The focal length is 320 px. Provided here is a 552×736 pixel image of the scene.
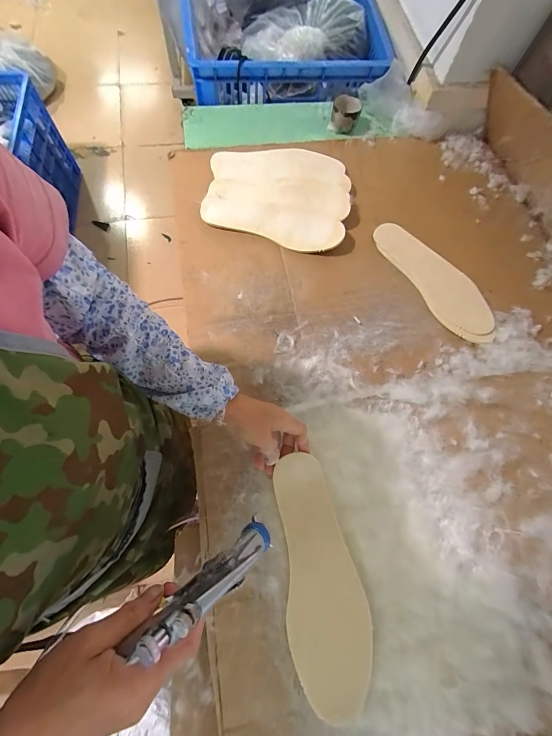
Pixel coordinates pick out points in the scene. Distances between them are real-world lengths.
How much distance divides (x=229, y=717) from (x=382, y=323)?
1.813 feet

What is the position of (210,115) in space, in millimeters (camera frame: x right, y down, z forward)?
(-153, -587, 734)

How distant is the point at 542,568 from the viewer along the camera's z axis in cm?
37.4

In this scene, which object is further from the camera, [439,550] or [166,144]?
[166,144]

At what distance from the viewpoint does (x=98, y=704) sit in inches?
7.58

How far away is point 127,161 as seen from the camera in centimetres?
179.0

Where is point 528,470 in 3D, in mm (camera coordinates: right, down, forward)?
(326, 132, 407)

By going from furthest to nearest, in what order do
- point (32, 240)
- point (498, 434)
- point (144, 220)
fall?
1. point (144, 220)
2. point (498, 434)
3. point (32, 240)

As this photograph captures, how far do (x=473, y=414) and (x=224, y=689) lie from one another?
446mm

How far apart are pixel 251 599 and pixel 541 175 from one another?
35.37 inches

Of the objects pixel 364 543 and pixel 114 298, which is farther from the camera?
pixel 364 543

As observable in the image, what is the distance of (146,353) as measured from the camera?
33.5cm

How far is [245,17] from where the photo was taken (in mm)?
860

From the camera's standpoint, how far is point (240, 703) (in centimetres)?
34.6

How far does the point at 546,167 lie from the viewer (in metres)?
0.602

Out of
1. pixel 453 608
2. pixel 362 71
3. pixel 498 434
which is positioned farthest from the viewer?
pixel 362 71

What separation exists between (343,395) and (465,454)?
6.86 inches

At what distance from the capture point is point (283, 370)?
1.675 ft

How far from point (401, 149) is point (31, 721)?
96.5 cm

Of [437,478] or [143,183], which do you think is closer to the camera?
[437,478]

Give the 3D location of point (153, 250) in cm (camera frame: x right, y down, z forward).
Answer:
(-58.4, -56.1, 150.4)

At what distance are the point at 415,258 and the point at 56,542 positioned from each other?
2.100ft

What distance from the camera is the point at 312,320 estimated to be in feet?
1.800
